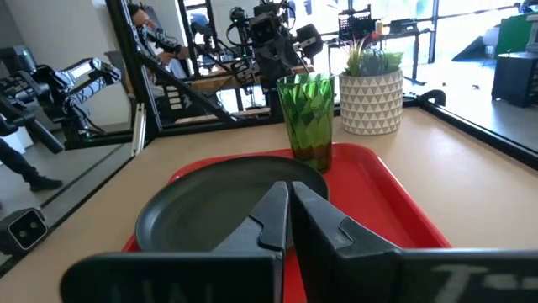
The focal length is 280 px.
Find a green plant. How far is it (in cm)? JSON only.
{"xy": [371, 62], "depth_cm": 56.3}
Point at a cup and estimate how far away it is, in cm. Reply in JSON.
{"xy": [305, 88], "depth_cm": 41.5}
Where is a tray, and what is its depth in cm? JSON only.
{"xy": [368, 194], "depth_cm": 38.4}
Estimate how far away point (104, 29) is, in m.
4.080
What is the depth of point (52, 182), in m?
2.832
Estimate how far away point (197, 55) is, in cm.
203.7
